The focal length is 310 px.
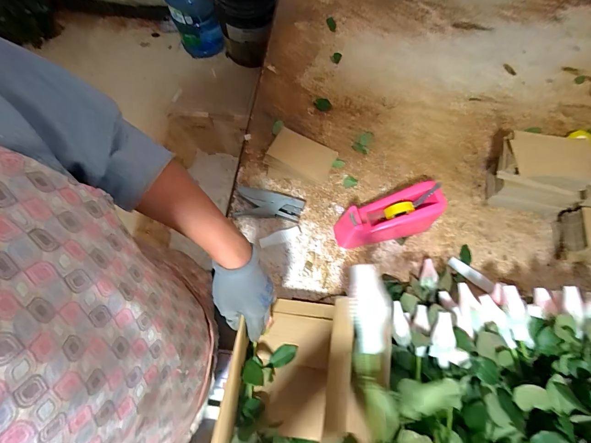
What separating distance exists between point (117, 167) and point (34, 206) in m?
0.154

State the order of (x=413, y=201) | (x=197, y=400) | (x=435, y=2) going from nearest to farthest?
(x=197, y=400) → (x=413, y=201) → (x=435, y=2)

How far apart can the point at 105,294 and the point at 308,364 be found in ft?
1.227

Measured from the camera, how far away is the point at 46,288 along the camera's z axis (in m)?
0.203

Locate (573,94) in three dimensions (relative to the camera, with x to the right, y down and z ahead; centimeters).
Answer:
(69.1, -31.5, 77.1)

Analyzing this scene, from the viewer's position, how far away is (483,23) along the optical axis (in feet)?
2.782

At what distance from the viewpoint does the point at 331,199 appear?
0.687m

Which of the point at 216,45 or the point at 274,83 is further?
the point at 216,45

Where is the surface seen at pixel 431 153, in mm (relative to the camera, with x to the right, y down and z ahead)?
(316, -157, 722)

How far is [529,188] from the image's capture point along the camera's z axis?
59.8cm

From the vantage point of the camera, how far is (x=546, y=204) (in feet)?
2.056

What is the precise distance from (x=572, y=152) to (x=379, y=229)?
0.358 m

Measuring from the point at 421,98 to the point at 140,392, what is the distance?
81.2cm

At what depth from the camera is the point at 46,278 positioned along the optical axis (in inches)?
8.00

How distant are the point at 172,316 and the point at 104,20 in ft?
6.890

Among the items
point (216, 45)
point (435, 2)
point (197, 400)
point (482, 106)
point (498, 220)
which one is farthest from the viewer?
point (216, 45)

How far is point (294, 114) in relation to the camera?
0.749m

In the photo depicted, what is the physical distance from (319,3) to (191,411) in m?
0.960

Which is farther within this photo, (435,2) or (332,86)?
(435,2)

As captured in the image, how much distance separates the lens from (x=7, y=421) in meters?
0.167

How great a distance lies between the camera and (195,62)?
5.632 feet

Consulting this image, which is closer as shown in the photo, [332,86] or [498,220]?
[498,220]

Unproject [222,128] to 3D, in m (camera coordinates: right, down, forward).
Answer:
(-0.306, -0.390, 1.305)
